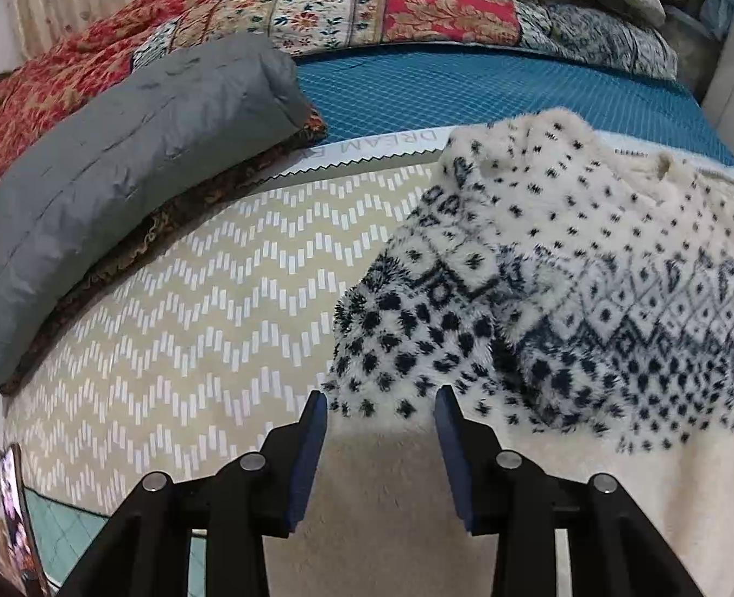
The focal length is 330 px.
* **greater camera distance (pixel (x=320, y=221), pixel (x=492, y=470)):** Pixel (x=320, y=221)
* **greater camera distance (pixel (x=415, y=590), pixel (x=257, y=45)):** Pixel (x=257, y=45)
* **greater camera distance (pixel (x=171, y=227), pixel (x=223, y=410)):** Pixel (x=171, y=227)
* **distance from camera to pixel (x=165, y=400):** 0.189 m
